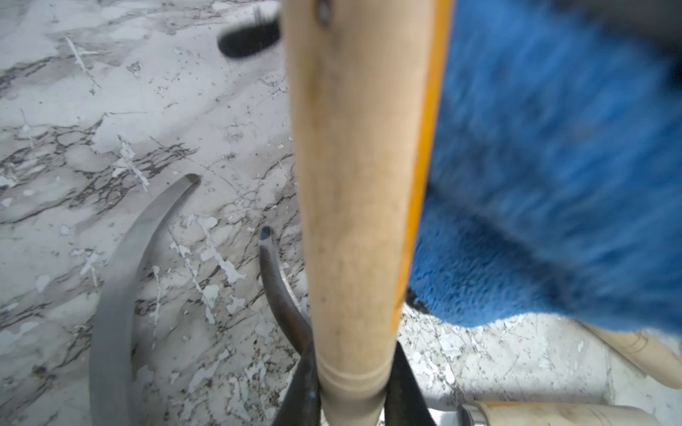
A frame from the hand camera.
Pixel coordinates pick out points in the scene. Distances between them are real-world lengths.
I want to know how far the spot at (242, 320) is from the spot at (212, 382).
=> 3.0cm
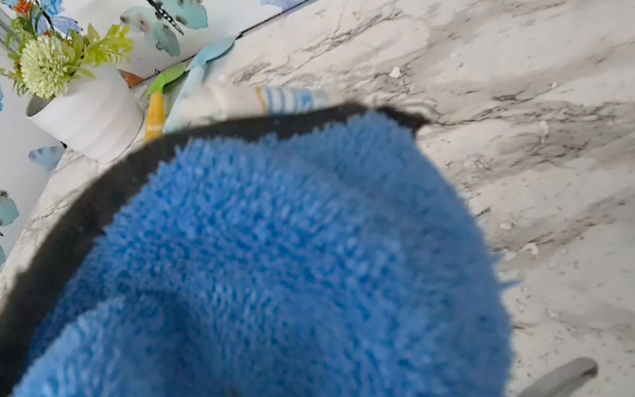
I want to know how far the spot at (557, 1) is from the spot at (455, 168).
=> 12.7cm
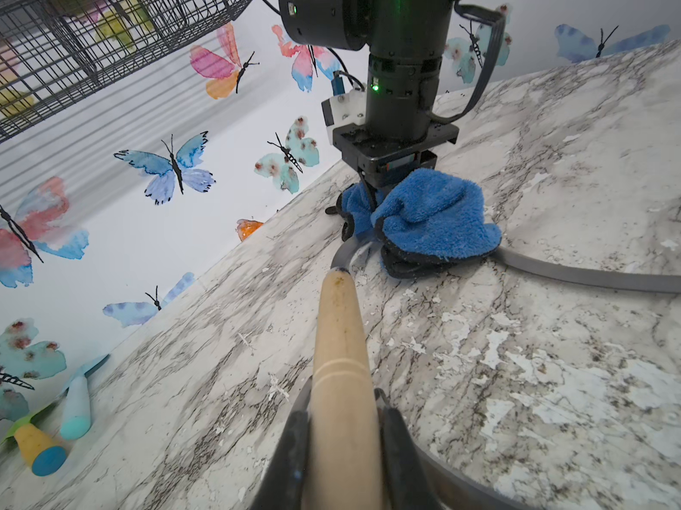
I want to know how far the spot at (333, 335) is from the spot at (140, 222).
=> 48.1cm
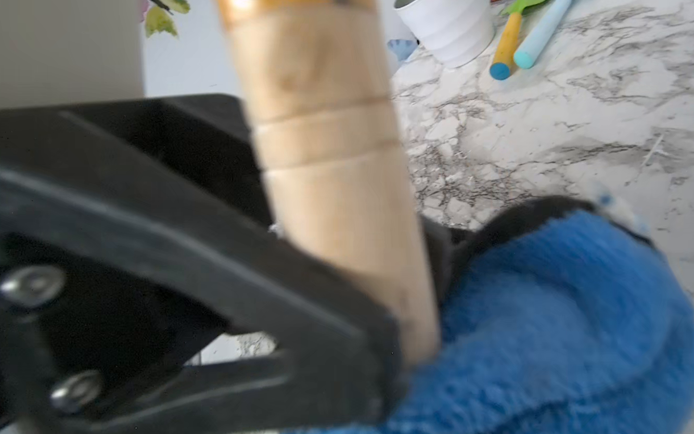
I want to know how far the spot at (609, 72) is from the spot at (611, 6).
=> 10.9cm
